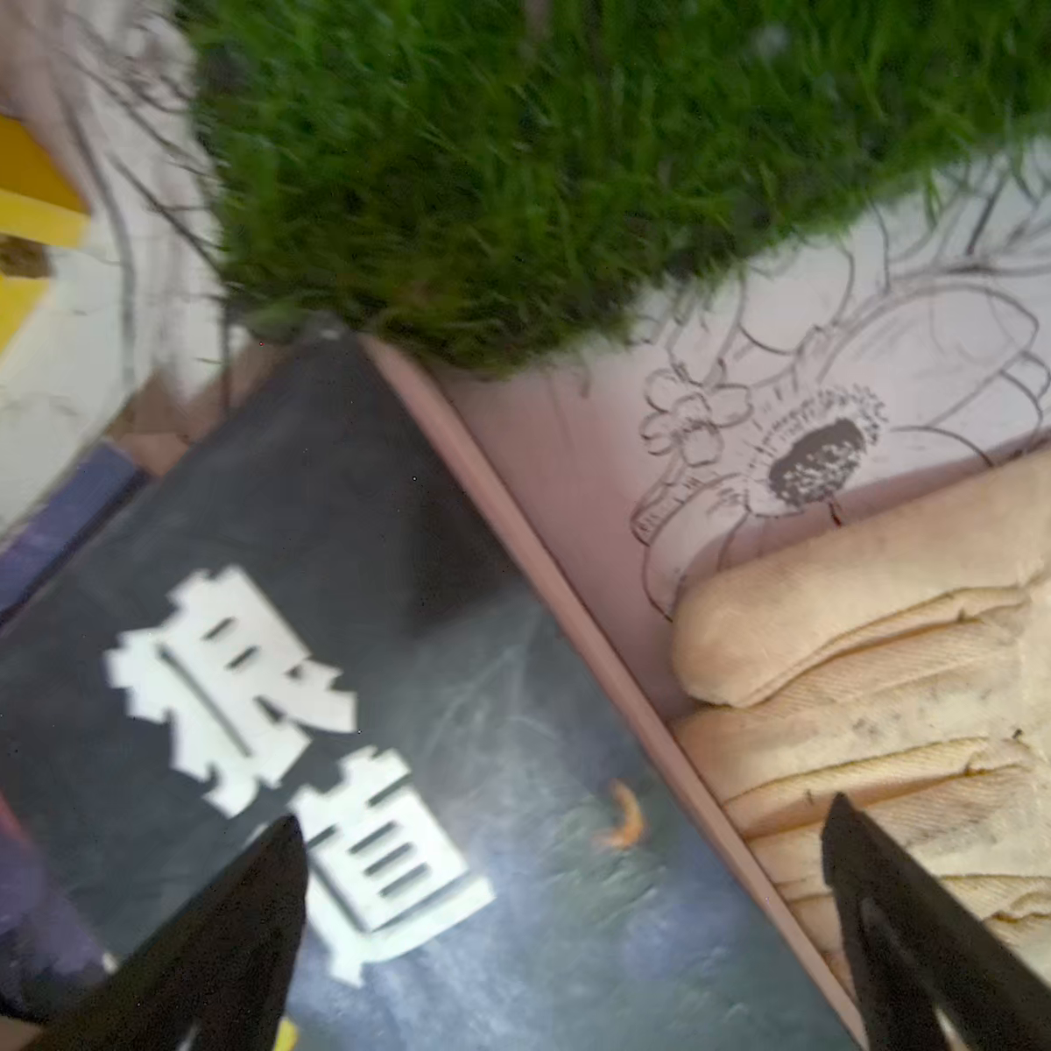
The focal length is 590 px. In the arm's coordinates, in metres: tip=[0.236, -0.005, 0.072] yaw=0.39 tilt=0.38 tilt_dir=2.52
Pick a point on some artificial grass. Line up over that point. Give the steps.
Artificial grass: at (479, 165)
Where the gripper would land: (598, 760)
Gap right in the image ≈ -0.031 m
Gap up in the image ≈ 0.116 m
Image right, in the arm's axes = (cos(yaw), sin(yaw)) = (cos(0.39), sin(0.39)) = (0.925, 0.380)
Image up, in the arm's axes = (-sin(yaw), cos(yaw)) = (-0.380, 0.925)
Move = gap right × image right + gap up × image up = -0.031 × (0.925, 0.380) + 0.116 × (-0.380, 0.925) = (-0.073, 0.096) m
New position = tip + move = (0.236, -0.005) + (-0.073, 0.096) = (0.163, 0.091) m
Length of the move = √((-0.073)² + 0.096²) = 0.121 m
Lined up before the move (within 0.02 m)? 0.121 ≥ 0.02, so no
